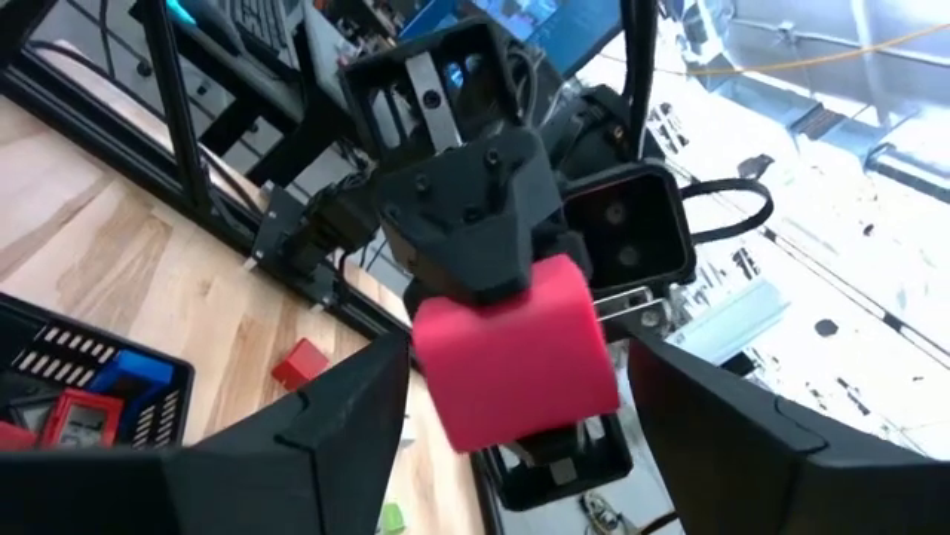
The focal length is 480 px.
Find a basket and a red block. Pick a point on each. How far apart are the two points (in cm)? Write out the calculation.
Basket: pixel (57, 349), depth ≈ 32.3 cm
Red block: pixel (305, 363), depth ≈ 53.2 cm
Offset across the image ≈ 10.7 cm
Depth offset = 53.2 − 32.3 = 20.9 cm
Straight-line distance = √(offset across the image² + depth offset²) = √(10.7² + 20.9²) = 23.5 cm
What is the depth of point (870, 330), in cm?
348.5
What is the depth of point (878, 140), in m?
3.163
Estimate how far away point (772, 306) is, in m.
4.132
